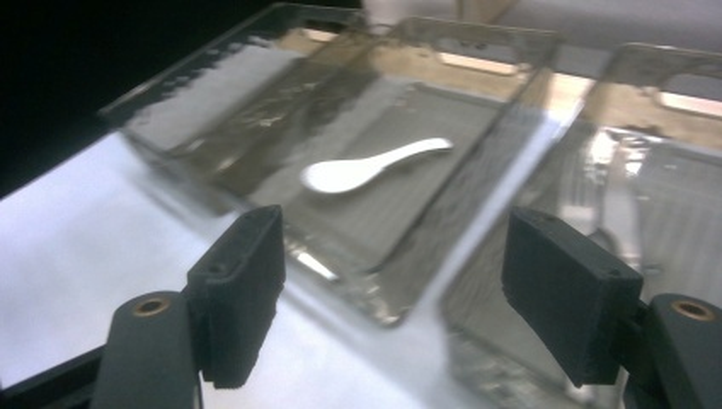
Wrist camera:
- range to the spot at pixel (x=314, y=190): 0.309 meters
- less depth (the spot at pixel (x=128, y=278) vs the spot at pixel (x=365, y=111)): The spot at pixel (x=128, y=278)
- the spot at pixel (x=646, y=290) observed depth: 0.227 meters
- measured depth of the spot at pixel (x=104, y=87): 0.510 meters
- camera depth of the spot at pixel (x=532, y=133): 0.327 meters
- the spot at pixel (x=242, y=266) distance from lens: 0.068 meters
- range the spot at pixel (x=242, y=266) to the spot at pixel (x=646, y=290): 0.257 meters
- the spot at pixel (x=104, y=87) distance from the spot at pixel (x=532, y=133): 0.548 meters
